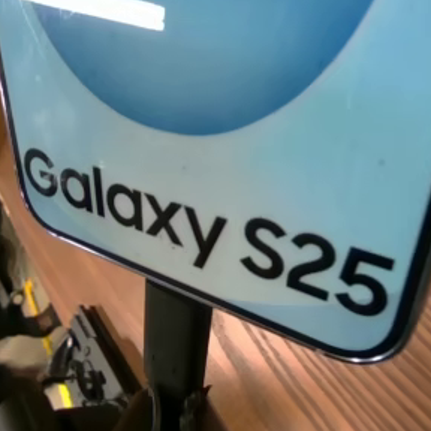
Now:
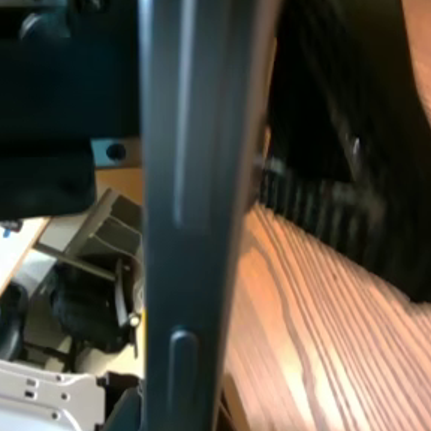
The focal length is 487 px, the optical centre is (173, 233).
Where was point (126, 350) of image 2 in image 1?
[17, 337]
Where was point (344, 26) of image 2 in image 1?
moved
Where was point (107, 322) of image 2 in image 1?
out of view
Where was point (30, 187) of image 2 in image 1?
moved
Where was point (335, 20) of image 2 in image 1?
moved
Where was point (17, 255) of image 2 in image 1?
out of view
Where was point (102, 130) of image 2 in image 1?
out of view
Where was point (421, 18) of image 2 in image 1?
out of view
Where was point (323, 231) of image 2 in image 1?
moved
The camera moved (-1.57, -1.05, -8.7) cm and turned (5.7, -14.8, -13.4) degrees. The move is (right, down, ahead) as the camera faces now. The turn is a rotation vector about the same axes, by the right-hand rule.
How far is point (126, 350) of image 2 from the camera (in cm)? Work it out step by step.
Same point in image 1: (17, 337)
Lens distortion: small
Without the rotation = (17, 337) rotated by (-5.7, 14.8, 13.4) degrees = (120, 358)
Parallax in y = 358 − 350 = 8 px, too small to triangulate
Estimated depth ≈ 247.8 cm
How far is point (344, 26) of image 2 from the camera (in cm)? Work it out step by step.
Same point in image 1: it moved, so can't triangulate
Estimated depth ≈ 8.8 cm
